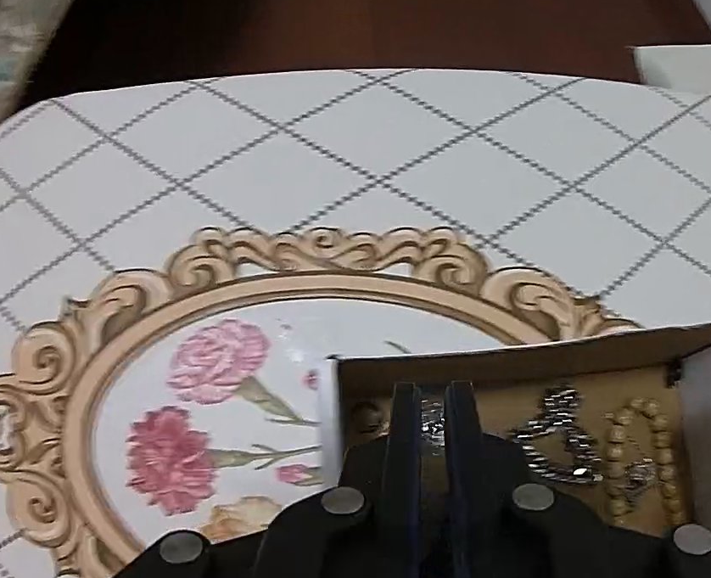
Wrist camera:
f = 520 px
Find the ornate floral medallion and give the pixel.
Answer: (215,389)
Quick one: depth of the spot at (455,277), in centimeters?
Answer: I'd say 24.8 centimeters.
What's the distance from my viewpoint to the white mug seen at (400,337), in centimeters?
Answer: I can't see the white mug here.
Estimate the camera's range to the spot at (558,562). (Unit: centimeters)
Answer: About 6.1 centimeters.
